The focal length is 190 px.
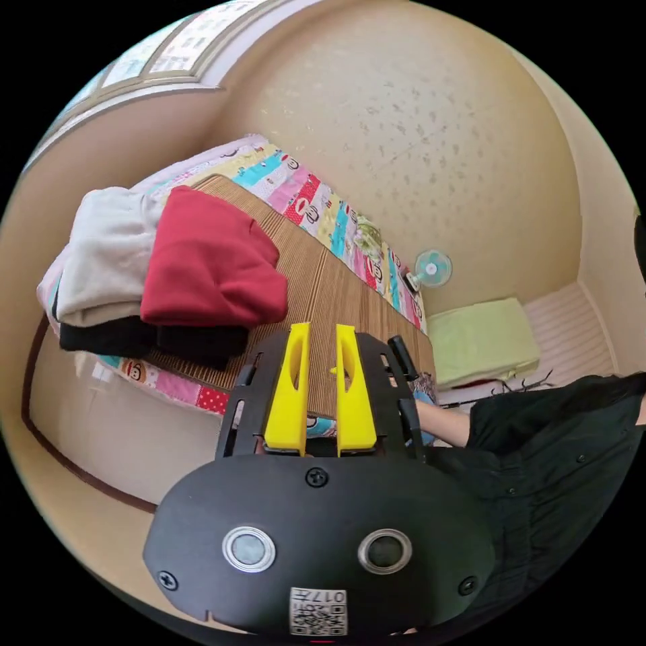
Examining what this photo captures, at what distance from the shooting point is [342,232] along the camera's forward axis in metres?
1.190

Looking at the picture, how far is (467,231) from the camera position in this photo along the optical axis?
1356mm

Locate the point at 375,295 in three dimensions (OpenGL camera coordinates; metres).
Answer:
(0.305, 0.219, -1.168)

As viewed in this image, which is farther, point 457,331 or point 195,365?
point 457,331

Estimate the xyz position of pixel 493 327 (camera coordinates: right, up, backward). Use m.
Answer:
(2.081, 0.037, -1.824)

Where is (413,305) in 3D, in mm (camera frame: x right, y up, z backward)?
(788, 229, -1618)

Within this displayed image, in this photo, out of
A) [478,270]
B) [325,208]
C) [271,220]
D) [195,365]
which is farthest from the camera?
[478,270]

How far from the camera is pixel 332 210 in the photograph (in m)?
1.185

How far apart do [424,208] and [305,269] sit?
1.317m

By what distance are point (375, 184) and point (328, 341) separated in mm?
1357

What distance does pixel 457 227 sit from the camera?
135.8 cm

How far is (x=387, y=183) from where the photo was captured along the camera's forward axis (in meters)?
1.201

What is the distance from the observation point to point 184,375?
14.10 inches

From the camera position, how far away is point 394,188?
1.227m

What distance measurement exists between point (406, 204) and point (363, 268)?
0.790m

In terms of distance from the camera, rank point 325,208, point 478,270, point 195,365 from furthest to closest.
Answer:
point 478,270 > point 325,208 > point 195,365

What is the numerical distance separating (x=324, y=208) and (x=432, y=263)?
3.461 feet

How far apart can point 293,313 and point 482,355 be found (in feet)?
7.670

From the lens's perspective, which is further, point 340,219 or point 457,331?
point 457,331

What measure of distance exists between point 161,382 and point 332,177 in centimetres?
167.6

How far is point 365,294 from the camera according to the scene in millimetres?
1089

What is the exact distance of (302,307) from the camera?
724mm

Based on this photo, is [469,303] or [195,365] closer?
[195,365]
